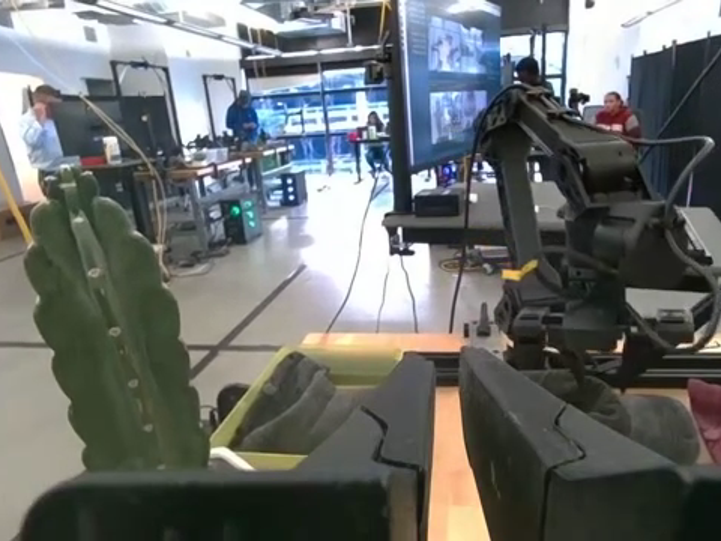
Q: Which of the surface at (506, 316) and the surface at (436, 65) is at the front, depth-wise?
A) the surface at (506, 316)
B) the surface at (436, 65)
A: A
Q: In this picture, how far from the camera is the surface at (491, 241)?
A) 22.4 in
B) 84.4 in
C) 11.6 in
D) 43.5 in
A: D
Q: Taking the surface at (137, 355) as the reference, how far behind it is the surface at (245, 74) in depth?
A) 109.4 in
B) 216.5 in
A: B
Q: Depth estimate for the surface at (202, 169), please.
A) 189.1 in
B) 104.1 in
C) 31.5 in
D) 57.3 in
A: A
